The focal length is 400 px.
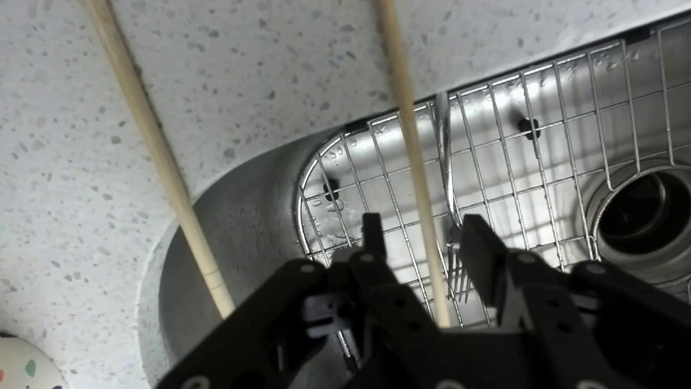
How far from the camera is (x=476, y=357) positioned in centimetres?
8.7

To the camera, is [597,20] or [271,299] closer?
[271,299]

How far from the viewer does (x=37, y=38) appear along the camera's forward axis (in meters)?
0.139

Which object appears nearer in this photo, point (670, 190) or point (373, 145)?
point (373, 145)

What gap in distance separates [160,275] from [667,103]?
41.4cm

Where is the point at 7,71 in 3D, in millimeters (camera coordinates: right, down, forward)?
(-123, -45, 143)

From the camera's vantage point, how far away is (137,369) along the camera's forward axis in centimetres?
17.9

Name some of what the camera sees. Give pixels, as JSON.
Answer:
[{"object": "fork", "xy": [456, 270]}, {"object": "steel sink", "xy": [243, 200]}]

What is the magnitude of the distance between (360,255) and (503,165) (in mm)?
290

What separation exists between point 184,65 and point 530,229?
357 millimetres

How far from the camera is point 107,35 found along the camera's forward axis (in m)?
0.134

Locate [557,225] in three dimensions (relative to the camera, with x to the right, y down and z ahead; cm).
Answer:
(20.7, 2.8, 39.1)

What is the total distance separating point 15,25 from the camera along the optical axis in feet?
0.453

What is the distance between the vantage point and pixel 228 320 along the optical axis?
9.6 cm

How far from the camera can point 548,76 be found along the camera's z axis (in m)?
0.348

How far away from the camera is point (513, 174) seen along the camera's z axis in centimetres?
37.7

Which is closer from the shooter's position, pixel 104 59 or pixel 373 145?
pixel 104 59

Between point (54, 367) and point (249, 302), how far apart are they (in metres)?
0.141
